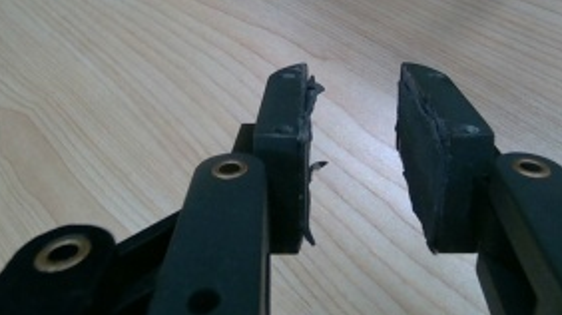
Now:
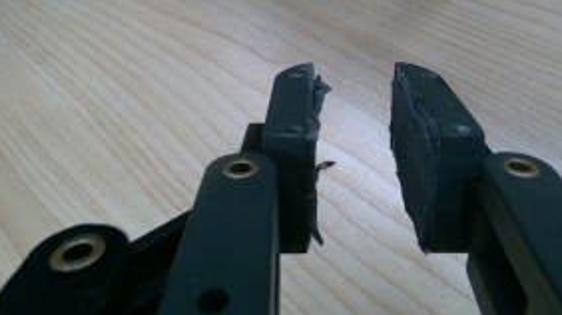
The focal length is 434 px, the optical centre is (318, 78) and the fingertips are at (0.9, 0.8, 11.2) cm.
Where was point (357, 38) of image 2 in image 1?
[409, 37]
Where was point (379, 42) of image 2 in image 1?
[432, 42]
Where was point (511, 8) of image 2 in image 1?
out of view
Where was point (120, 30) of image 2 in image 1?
[165, 22]
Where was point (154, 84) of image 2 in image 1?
[200, 77]
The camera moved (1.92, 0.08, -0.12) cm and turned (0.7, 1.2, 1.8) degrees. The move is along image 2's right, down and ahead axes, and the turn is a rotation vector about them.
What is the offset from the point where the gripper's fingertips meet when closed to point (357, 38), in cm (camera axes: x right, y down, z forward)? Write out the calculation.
Same point in image 1: (409, 37)
Lens distortion: small
With the camera's turn undone = (409, 37) rotated by (-0.7, -1.2, -1.8) degrees = (398, 40)
Shift in x = 398 - 357 = 41 px
Pixels from centre = 398 - 318 = 80 px
Depth = (focal length × move right - pixels from centre × move ahead) / shift = (434 × 1.92 - 80 × (-0.12)) / 41 = (833.28 - (-9.6)) / 41 = 842.88 / 41 = 20.6 cm
Right of the camera = (x - centre x) × depth / focal length = (357 - 318) × 20.6 / 434 = 1.9 cm
Down from the camera = (y - centre y) × depth / focal length = (38 - 78) × 20.6 / 434 = -1.9 cm
From the fingertips = (right, down, depth) - fingertips = (1.9, -1.9, 20.6) - (0.9, 0.8, 11.2) = (1.0, -2.7, 9.4) cm
Would closing now pinch that exact spot? no
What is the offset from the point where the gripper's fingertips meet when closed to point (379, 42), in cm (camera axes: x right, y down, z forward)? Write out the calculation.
Same point in image 1: (432, 42)
Lens distortion: small
With the camera's turn undone = (432, 42) rotated by (-0.7, -1.2, -1.8) degrees = (421, 44)
Shift in x = 421 - 379 = 42 px
Pixels from centre = 421 - 318 = 103 px
Depth = (focal length × move right - pixels from centre × move ahead) / shift = (434 × 1.92 - 103 × (-0.12)) / 42 = (833.28 - (-12.36)) / 42 = 845.64 / 42 = 20.1 cm
Right of the camera = (x - centre x) × depth / focal length = (379 - 318) × 20.1 / 434 = 2.8 cm
Down from the camera = (y - centre y) × depth / focal length = (42 - 78) × 20.1 / 434 = -1.7 cm
From the fingertips = (right, down, depth) - fingertips = (2.8, -1.7, 20.1) - (0.9, 0.8, 11.2) = (1.9, -2.5, 8.9) cm
Would closing now pinch that exact spot? no
